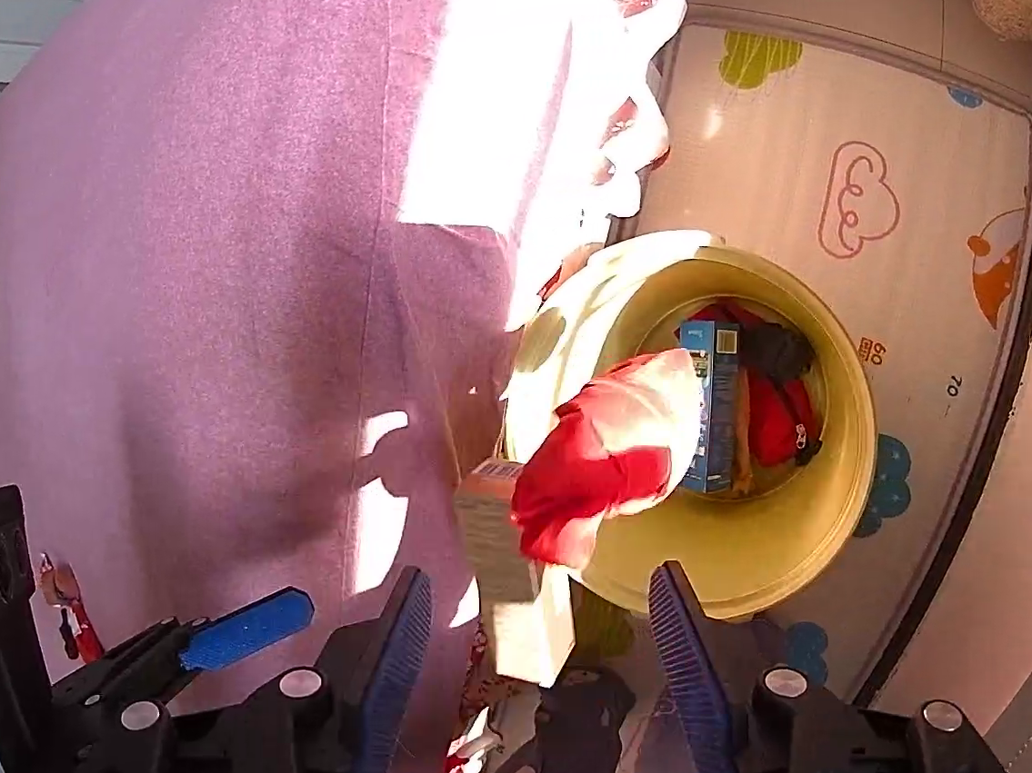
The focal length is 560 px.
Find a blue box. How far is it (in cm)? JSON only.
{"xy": [713, 346], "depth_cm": 54.9}
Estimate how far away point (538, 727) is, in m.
0.71
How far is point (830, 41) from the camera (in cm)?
46.5
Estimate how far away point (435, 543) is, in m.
0.39
